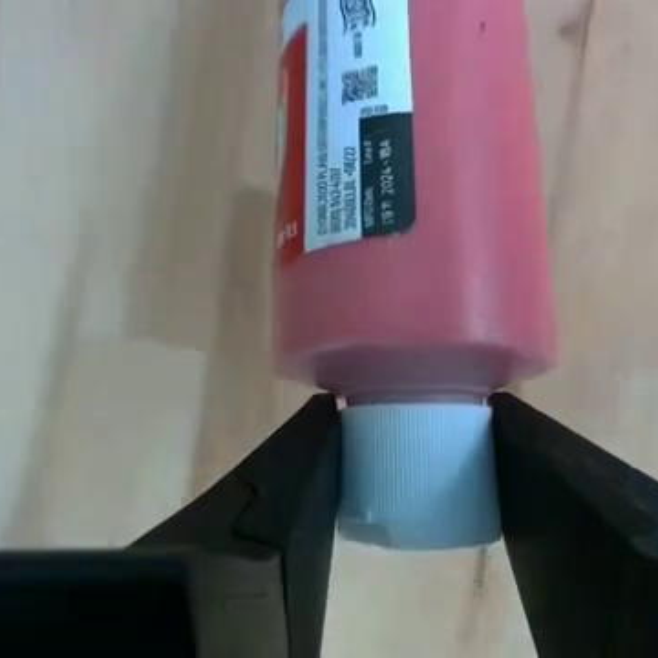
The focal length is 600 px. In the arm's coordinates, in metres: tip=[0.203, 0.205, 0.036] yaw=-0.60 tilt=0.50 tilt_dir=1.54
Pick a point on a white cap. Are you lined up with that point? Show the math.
White cap: at (413, 470)
Going straight down, the gripper lands at: (424, 427)
Offset right in the image ~ 0.002 m
Offset up in the image ~ -0.005 m
Image right, in the arm's axes = (cos(yaw), sin(yaw)) = (cos(-0.60), sin(-0.60)) = (0.825, -0.565)
Image up, in the arm's axes = (-sin(yaw), cos(yaw)) = (0.565, 0.825)
Move = offset right * image right + offset up * image up = 0.002 * (0.825, -0.565) + (-0.005) * (0.565, 0.825) = (-0.001, -0.005) m
Target = tip + move = (0.203, 0.205) + (-0.001, -0.005) = (0.202, 0.200) m
Length of the move = sqrt((-0.001)**2 + (-0.005)**2) = 0.005 m
Lined up (within 0.02 m)? 0.005 < 0.02, so yes
